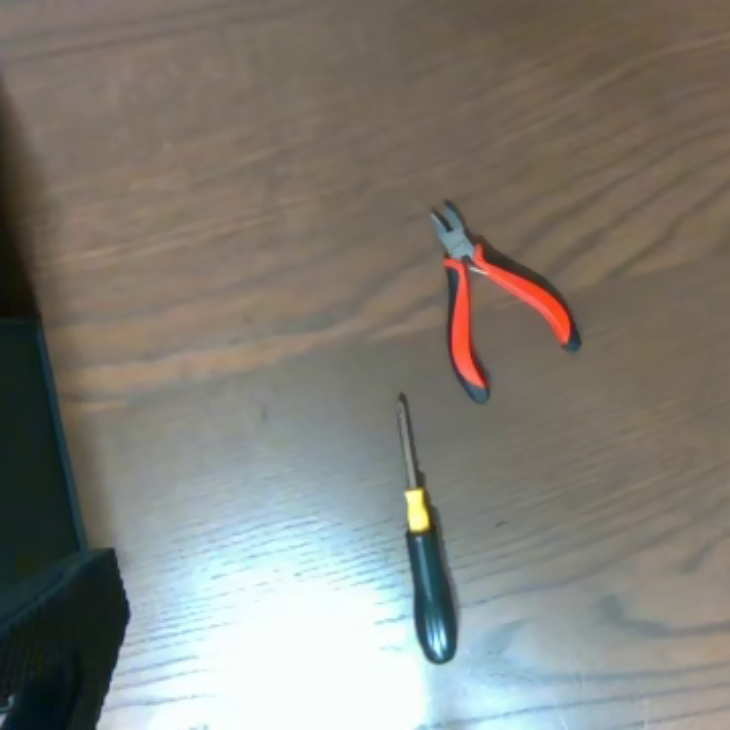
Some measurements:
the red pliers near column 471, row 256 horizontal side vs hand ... right
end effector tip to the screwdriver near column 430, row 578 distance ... 28.8 cm
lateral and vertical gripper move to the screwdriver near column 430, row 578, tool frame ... 0.2 cm to the left / 19.3 cm down
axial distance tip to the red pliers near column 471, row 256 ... 28.5 cm
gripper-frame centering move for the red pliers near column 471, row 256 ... 2.0 cm to the right / 2.7 cm down
